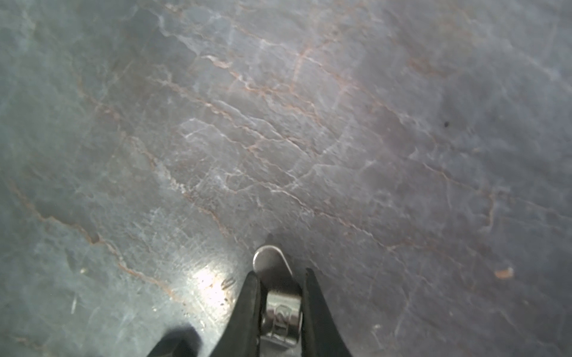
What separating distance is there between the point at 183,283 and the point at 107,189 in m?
0.061

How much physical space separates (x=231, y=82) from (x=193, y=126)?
30 millimetres

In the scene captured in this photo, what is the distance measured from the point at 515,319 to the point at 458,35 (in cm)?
13.4

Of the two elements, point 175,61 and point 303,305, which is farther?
point 175,61

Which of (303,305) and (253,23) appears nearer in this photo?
(303,305)

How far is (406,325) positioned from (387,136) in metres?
0.087

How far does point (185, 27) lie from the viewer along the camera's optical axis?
109 millimetres

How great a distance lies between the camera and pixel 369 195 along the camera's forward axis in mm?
101

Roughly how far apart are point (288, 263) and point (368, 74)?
0.099 metres

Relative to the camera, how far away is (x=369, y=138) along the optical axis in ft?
0.335

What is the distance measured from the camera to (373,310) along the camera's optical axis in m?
0.098

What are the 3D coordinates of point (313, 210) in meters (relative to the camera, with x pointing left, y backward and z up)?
(-0.016, -0.101, -0.018)

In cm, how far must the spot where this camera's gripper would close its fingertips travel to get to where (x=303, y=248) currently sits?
2.0

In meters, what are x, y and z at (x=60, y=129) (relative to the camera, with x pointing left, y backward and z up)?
(0.120, -0.108, 0.021)

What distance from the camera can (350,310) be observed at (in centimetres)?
9.8

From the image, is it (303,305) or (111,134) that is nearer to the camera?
(303,305)

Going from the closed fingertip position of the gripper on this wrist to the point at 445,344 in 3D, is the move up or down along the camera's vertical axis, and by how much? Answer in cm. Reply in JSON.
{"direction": "down", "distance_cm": 2.8}

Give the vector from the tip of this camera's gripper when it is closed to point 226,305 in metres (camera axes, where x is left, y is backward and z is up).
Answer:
(0.026, -0.006, -0.012)

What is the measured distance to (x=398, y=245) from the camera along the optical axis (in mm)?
99

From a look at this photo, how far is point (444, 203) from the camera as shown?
0.326 ft

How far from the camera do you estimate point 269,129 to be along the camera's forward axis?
0.104 metres

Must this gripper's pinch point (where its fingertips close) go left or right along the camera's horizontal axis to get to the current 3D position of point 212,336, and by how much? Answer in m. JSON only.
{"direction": "left", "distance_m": 0.033}

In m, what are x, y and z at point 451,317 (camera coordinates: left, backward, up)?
(-0.082, -0.096, -0.066)

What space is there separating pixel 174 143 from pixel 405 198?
121 millimetres

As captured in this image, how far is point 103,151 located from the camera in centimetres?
10.7
